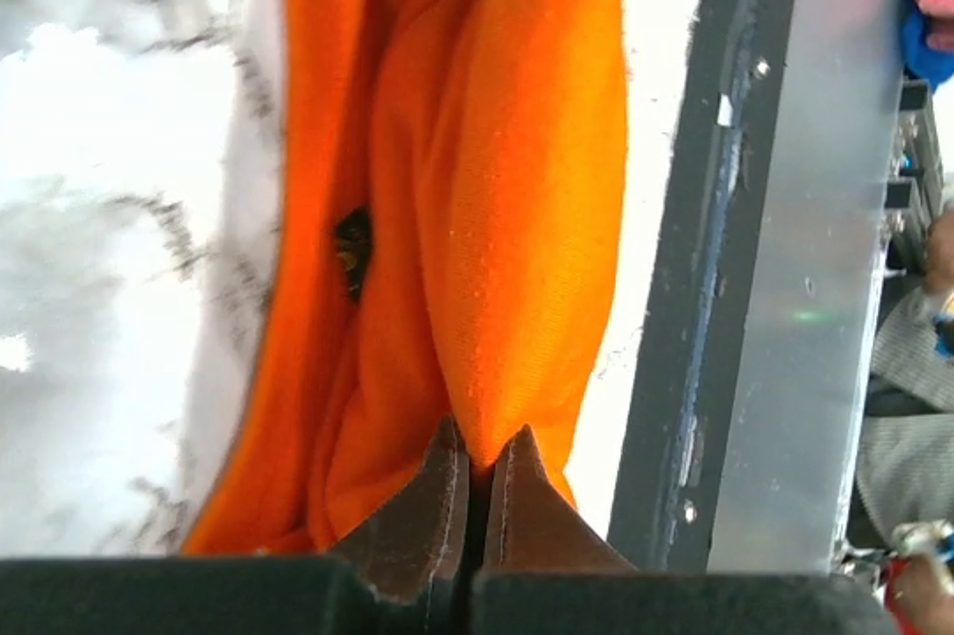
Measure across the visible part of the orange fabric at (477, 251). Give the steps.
Actual span ≈ 7.2 cm
Opposite edges: (285, 222), (614, 273)
Span in pixels = √((614 − 285)² + (273 − 222)²) = 333 px
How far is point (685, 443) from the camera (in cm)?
34.6
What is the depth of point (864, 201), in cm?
64.7
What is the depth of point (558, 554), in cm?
8.0
